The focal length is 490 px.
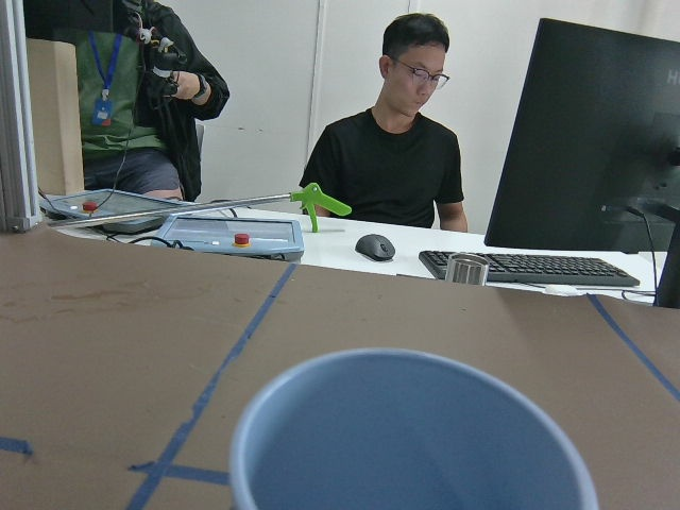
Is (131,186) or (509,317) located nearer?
(509,317)

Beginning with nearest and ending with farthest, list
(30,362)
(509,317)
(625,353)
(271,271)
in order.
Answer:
(30,362) < (625,353) < (509,317) < (271,271)

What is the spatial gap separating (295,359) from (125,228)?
2.440ft

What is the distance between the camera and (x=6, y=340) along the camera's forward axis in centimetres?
42.5

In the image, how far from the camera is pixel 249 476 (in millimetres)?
148

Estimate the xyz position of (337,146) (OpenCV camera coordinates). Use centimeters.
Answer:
(-1.2, -33.2, 152.2)

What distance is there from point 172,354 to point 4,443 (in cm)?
14.1

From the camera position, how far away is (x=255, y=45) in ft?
7.89

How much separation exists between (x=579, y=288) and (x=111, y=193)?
1.11m

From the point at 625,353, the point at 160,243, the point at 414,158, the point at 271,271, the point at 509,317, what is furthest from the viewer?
the point at 414,158

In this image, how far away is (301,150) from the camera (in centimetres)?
253.6

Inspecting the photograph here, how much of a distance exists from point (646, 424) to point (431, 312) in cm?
23.3

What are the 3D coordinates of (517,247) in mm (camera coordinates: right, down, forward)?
(260, -9, 724)

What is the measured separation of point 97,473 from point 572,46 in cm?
68.0

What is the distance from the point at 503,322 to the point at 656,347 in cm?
16.1

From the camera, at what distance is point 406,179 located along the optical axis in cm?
151.8

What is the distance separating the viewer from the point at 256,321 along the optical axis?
19.90 inches

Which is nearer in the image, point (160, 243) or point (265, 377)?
point (265, 377)

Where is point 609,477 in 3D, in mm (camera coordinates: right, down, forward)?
(181, 151, 330)

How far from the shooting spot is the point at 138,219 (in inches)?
41.54

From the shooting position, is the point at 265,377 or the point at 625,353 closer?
the point at 265,377

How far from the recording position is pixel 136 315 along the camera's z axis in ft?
1.62

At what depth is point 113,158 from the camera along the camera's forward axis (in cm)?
158.2
